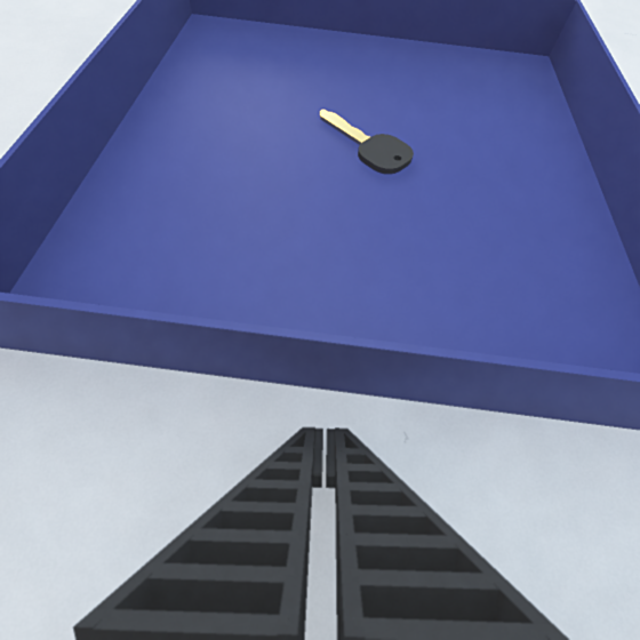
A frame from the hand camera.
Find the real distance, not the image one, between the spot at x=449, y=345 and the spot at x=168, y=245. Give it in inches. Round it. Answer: 4in
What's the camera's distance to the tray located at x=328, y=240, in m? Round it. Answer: 0.16m
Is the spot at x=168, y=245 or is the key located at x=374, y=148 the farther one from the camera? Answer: the key located at x=374, y=148
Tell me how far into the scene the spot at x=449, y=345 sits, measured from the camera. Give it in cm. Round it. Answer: 14cm
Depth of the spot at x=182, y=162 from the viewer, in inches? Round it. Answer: 7in
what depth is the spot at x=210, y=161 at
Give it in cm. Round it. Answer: 18cm
